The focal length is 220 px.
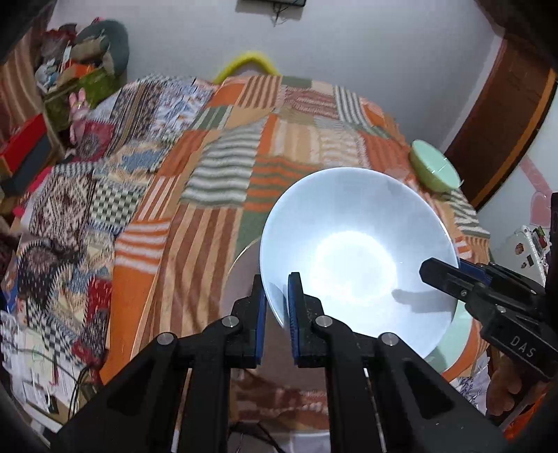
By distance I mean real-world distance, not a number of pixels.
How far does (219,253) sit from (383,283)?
0.179m

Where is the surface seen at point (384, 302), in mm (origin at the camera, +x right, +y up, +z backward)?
(82, -61, -146)

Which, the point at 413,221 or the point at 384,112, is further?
the point at 384,112

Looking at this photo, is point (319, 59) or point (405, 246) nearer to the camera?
point (405, 246)

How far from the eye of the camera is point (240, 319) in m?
0.079

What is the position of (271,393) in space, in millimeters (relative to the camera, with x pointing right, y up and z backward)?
(-8, -164, -161)

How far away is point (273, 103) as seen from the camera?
587mm

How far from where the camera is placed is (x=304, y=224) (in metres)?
0.149

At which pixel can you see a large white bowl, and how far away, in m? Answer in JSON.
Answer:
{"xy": [355, 258], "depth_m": 0.163}

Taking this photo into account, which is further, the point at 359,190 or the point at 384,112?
the point at 384,112

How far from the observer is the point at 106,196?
38.3cm

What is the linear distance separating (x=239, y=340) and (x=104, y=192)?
52.4cm

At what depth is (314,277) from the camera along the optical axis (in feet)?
0.493

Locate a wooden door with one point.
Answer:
(502, 115)

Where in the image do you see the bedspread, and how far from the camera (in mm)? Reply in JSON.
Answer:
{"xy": [209, 181], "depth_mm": 309}

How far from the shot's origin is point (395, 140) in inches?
17.84

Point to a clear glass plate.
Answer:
(244, 258)

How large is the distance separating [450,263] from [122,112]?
936mm

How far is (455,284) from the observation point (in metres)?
0.098

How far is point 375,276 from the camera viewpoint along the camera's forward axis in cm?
15.7

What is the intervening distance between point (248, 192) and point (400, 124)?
201.1 cm
